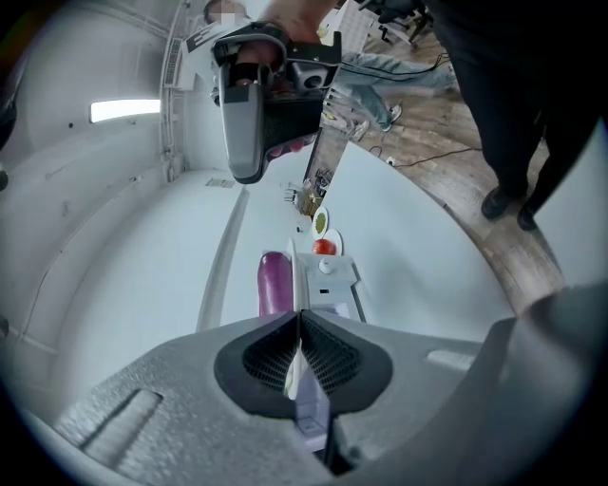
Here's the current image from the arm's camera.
Camera-wise, point x=435, y=249 or the eggplant @ x=275, y=283, which is closer?
A) point x=435, y=249
B) the eggplant @ x=275, y=283
B) the eggplant @ x=275, y=283
Depth reading at point x=252, y=250?
A) 186.0 inches
B) 114.3 inches
C) 302.6 inches
D) 70.3 inches
D) 70.3 inches
Let me know the depth of point x=283, y=115.
A) 1.1 inches
B) 4.2 inches
C) 2.2 inches
B) 4.2 inches
Work out whether point x=177, y=163 or point x=187, y=166 is the more distant one.
A) point x=187, y=166
B) point x=177, y=163
A) point x=187, y=166
Give me the depth of point x=307, y=161.
A) 340.5 inches
B) 210.4 inches
C) 130.0 inches
D) 80.3 inches
C) 130.0 inches
how far away is point x=383, y=334 from the camera in this shot
A) 1.2 inches
B) 2.6 inches
C) 11.7 inches
D) 5.5 inches
B) 2.6 inches
